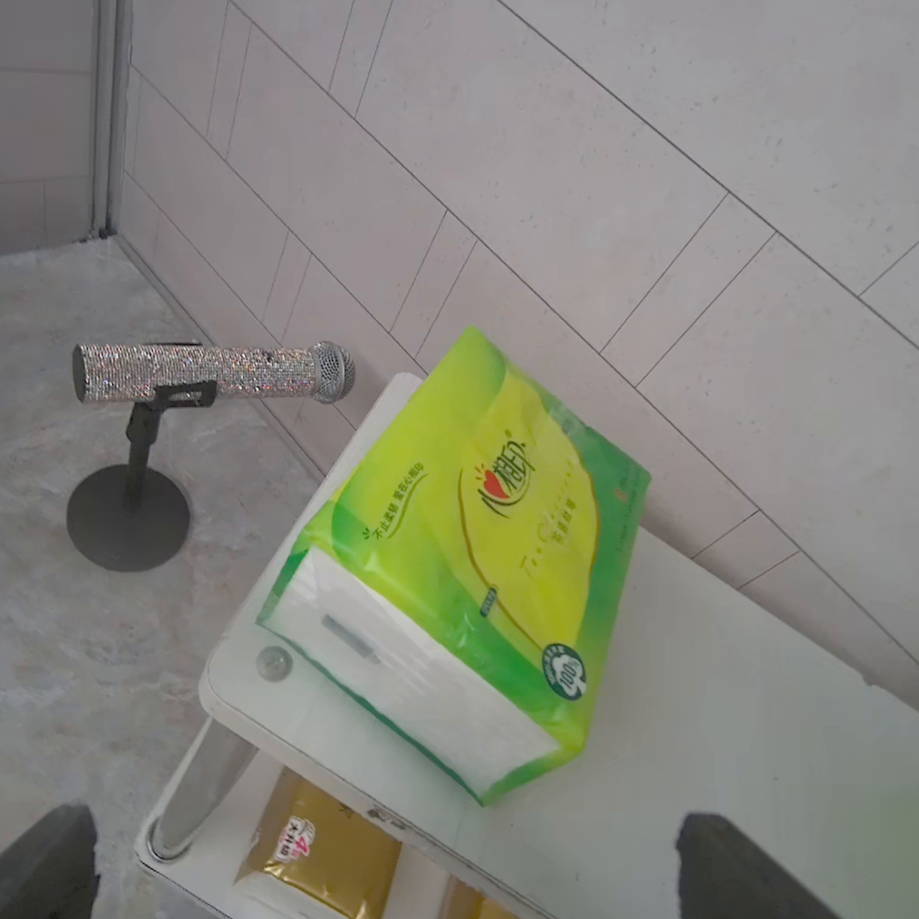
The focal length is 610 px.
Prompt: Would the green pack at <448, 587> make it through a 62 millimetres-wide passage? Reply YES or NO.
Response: NO.

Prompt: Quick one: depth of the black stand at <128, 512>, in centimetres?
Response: That's 60.2 centimetres.

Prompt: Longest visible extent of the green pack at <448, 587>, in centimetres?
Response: It comes to about 13.4 centimetres.

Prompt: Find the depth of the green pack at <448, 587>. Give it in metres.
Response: The depth is 0.174 metres.

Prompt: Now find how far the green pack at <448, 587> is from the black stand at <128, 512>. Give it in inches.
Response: It comes to 19.9 inches.

